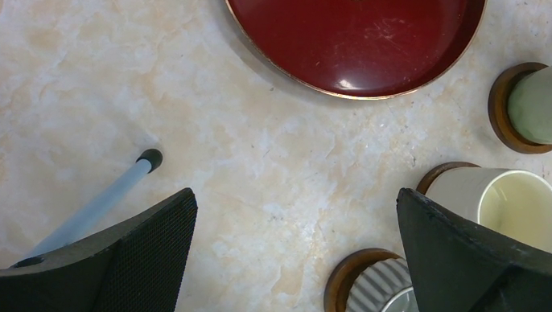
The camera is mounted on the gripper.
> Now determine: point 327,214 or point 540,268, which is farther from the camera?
Point 327,214.
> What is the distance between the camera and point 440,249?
10.3 centimetres.
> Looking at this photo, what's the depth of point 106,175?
34.7 centimetres.
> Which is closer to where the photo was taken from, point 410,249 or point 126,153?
Point 410,249.
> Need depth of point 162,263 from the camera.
11.2 centimetres.
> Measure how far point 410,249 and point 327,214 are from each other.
24.2 centimetres.
